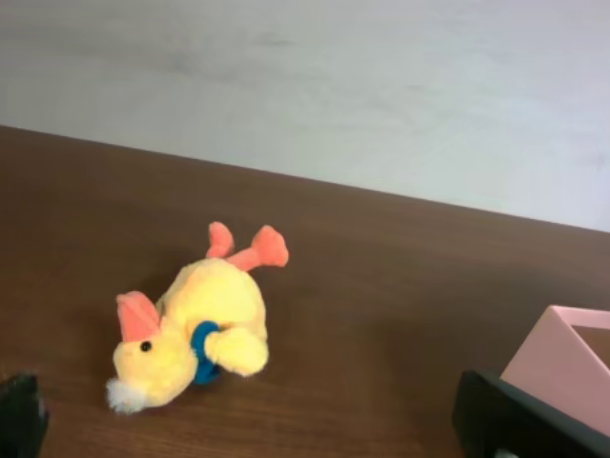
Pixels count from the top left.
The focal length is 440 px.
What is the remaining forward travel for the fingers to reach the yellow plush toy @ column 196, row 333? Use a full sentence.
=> The remaining forward travel before the fingers are even with the yellow plush toy @ column 196, row 333 is 0.144 meters.
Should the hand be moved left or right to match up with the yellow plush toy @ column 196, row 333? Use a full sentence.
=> To line up with the yellow plush toy @ column 196, row 333, the gripper must shift left.
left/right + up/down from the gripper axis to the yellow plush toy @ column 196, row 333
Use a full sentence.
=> To line the gripper up with the yellow plush toy @ column 196, row 333 in its own frame, it should move 0.035 meters to the left and 0.096 meters down.
